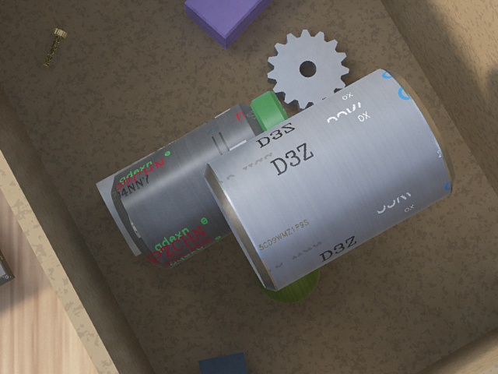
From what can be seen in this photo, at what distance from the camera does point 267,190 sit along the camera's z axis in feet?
1.83

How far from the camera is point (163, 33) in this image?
0.76 metres

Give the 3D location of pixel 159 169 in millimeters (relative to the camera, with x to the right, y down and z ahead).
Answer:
(-49, -10, 634)

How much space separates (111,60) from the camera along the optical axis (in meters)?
0.76

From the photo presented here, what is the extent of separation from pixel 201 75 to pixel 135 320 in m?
0.16

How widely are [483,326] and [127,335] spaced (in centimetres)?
22.6

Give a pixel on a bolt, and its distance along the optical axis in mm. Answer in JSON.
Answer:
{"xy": [54, 44], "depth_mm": 752}

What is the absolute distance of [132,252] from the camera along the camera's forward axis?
28.95 inches

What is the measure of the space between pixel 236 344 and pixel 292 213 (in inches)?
7.59

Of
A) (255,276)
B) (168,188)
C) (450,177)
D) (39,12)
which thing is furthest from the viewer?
(39,12)

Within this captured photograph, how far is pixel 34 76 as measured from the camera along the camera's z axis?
75.4cm

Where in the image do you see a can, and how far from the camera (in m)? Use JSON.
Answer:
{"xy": [331, 178], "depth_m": 0.557}

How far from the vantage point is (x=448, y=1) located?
0.64 meters

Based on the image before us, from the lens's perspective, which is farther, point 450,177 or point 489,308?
point 489,308

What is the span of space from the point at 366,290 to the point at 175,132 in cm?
15.8

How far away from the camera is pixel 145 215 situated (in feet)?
2.06

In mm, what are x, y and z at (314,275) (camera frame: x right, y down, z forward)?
(40, 54, 702)

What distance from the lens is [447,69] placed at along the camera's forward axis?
702 mm

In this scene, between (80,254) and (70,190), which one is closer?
(80,254)
